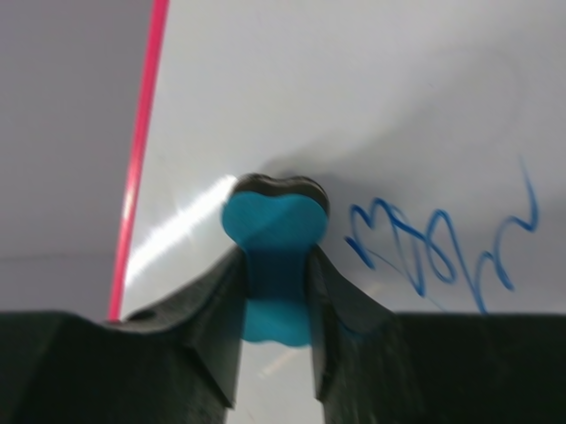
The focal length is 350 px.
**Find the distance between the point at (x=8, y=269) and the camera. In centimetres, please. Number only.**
56.3

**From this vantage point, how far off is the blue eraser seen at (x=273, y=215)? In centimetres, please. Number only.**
12.5

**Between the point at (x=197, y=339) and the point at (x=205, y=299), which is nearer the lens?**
point at (x=197, y=339)

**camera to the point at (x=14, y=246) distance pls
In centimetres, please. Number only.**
51.4

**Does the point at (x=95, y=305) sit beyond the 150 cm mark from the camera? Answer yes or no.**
no

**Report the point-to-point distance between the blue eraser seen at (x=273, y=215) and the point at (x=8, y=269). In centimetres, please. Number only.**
63.9

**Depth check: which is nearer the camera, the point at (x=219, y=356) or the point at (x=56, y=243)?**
point at (x=219, y=356)

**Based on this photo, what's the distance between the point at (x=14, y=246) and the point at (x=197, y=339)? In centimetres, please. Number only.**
59.7

